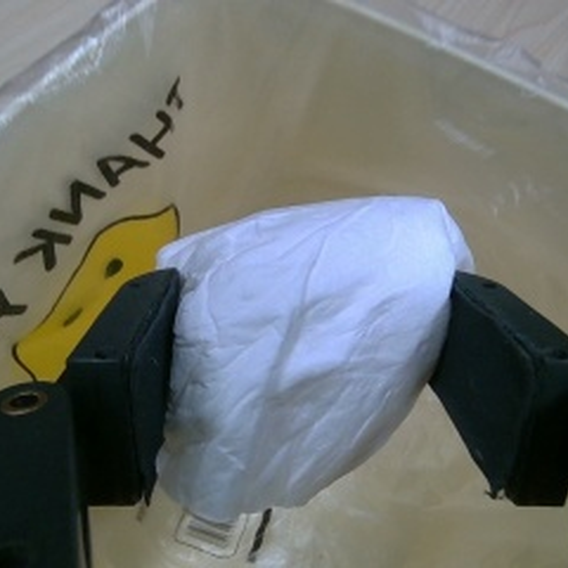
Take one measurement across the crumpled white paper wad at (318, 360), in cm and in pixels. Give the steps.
Real span ≈ 4.8 cm
Endpoints: (173, 360), (434, 360)
Span in pixels = 434 − 173 = 261 px
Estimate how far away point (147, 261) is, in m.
0.193
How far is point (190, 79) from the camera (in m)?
0.150
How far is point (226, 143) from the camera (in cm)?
17.8
